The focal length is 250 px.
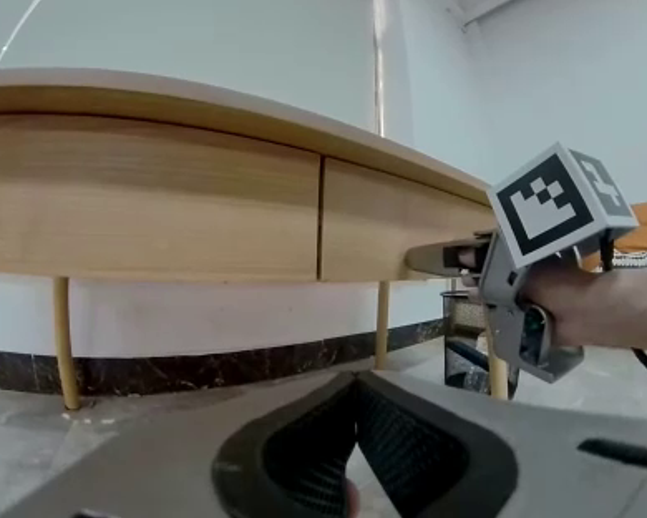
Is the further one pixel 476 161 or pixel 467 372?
pixel 476 161

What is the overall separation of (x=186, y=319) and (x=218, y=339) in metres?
0.098

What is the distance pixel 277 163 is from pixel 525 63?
248.5cm

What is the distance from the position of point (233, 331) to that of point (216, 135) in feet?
1.921

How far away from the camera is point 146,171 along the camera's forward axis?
0.155 m

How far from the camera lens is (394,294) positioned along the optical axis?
38.87 inches

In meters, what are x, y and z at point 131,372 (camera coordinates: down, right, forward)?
(0.281, -0.476, 0.518)

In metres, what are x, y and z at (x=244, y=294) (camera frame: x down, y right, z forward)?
(0.099, -0.218, 0.681)

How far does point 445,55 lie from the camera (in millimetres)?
1376

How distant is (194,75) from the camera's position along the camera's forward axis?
758 mm

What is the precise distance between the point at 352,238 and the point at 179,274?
14.8cm

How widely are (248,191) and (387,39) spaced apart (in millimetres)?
1750

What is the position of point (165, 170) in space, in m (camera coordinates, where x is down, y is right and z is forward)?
(-0.063, -0.115, 0.161)

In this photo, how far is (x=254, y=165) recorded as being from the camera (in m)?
0.191

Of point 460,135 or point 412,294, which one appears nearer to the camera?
point 412,294

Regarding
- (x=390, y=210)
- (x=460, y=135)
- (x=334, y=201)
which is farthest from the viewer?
(x=460, y=135)

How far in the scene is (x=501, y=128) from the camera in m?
1.556

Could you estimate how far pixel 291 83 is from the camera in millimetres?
971

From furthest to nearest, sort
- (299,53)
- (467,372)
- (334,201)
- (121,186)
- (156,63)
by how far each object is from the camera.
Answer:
1. (299,53)
2. (156,63)
3. (467,372)
4. (334,201)
5. (121,186)

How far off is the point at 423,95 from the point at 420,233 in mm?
1320

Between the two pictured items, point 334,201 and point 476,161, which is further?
point 476,161

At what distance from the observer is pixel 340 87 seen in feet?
3.674

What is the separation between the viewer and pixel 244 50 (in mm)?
853
